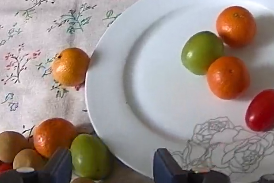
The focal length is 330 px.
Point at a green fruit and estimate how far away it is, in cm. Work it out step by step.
Location: (200, 52)
Edges: (185, 68), (216, 36)
Size in the image = sqrt((216 - 185)^2 + (68 - 36)^2) = 45 px
Physical size ≈ 3.2 cm
Depth = focal length * physical size / size in the image = 330 * 3.2 / 45 = 23.5 cm
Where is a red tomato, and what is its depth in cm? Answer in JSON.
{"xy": [264, 109], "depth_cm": 18.9}
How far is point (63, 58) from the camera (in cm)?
27.6
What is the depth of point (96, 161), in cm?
21.0
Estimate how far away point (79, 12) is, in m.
0.356
